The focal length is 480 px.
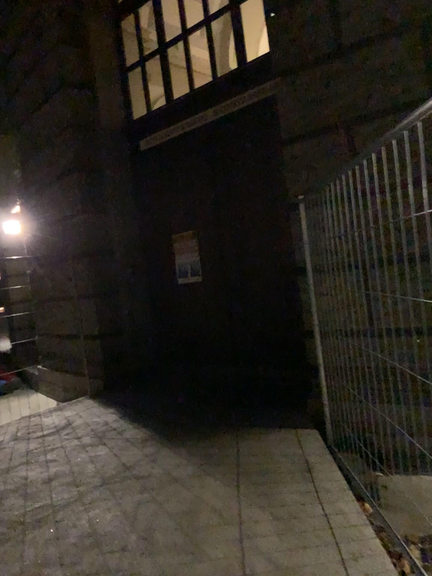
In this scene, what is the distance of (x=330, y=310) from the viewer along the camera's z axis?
303 cm

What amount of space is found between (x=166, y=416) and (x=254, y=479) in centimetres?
154

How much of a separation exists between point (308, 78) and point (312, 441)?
2640 millimetres

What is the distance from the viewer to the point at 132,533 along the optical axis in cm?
250

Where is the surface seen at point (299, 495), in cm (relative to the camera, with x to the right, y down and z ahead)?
(46, 117, 264)

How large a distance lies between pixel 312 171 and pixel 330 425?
6.09 ft

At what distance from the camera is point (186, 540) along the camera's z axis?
7.80ft

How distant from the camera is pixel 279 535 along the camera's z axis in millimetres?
2318

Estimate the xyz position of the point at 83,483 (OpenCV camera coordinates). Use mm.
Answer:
(-860, 1320, 3135)

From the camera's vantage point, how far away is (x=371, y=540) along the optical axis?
7.20 ft

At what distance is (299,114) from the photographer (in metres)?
3.69

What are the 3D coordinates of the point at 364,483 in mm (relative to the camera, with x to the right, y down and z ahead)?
(823, 1112, 2641)

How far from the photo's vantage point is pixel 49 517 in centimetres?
277

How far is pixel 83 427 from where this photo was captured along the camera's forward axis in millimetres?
4246

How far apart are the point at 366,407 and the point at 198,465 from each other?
1259mm

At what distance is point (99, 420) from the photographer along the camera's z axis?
14.4 ft
